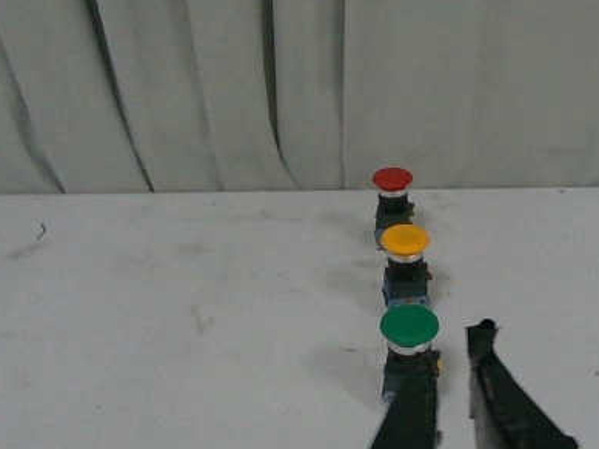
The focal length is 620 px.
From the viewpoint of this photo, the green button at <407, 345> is 37.7 centimeters away.
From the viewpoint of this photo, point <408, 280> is 48.9 centimeters away.
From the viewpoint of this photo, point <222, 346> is 50.9 centimeters away.
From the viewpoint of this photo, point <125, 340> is 52.9 centimeters away.
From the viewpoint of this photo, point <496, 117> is 63.5 centimeters away.
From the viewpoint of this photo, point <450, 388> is 44.0 centimeters away.
